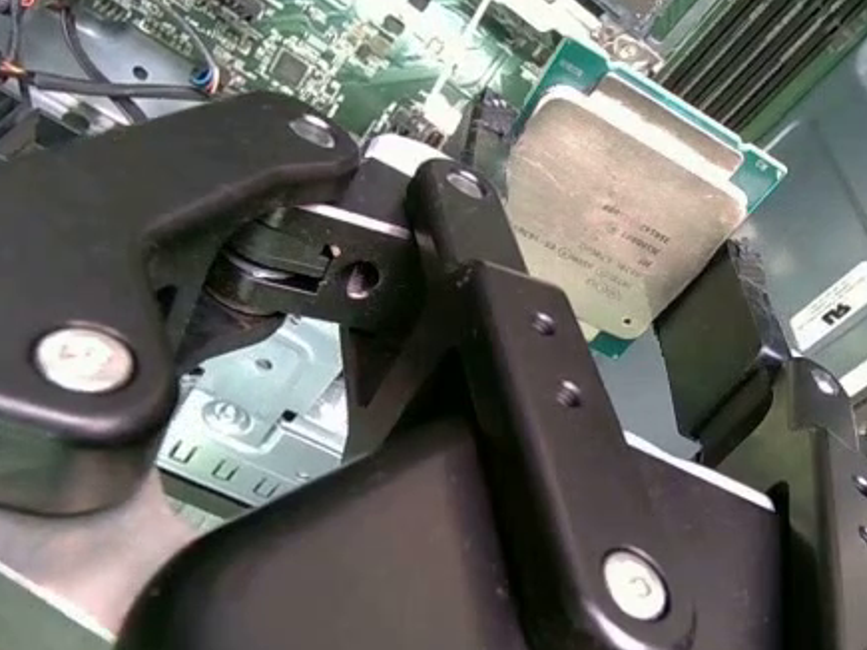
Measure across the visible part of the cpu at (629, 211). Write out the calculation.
Actual size: about 4.4 cm
Opposite edges: (515, 139), (707, 261)
Apparent size = sqrt((707 - 515)^2 + (261 - 139)^2) = 227 px
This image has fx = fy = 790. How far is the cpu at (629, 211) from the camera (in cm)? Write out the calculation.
Depth = focal length * actual size / apparent size = 790 * 4.4 / 227 = 15.3 cm
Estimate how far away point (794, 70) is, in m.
0.297
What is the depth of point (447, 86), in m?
0.307
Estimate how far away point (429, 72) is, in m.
0.303
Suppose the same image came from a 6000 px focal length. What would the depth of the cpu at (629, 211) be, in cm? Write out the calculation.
Depth = focal length * actual size / apparent size = 6000 * 4.4 / 227 = 116.3 cm
